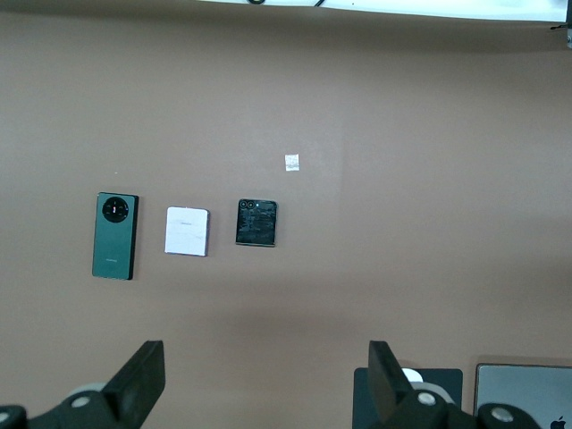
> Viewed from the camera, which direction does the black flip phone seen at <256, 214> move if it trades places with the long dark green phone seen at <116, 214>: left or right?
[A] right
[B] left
B
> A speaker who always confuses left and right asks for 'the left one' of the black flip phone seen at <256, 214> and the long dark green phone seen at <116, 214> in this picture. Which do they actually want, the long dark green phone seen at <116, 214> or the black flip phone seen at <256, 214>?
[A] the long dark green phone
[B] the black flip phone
B
